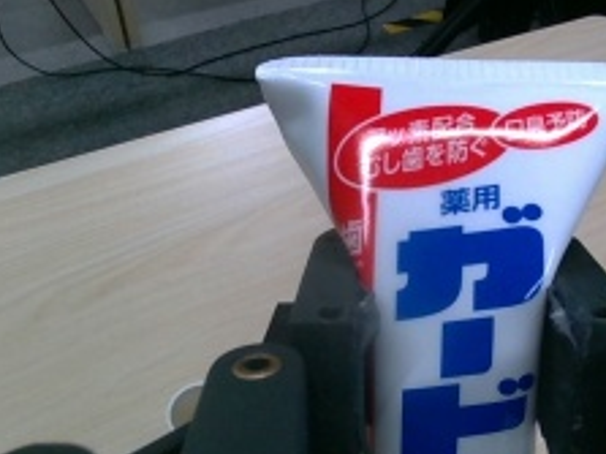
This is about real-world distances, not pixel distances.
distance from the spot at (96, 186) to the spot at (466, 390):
36.2 centimetres
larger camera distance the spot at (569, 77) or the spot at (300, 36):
the spot at (300, 36)
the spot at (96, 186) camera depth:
40.5 centimetres
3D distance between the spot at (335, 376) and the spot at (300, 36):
165.4 centimetres
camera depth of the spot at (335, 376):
7.6 centimetres
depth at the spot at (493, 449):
8.3 centimetres
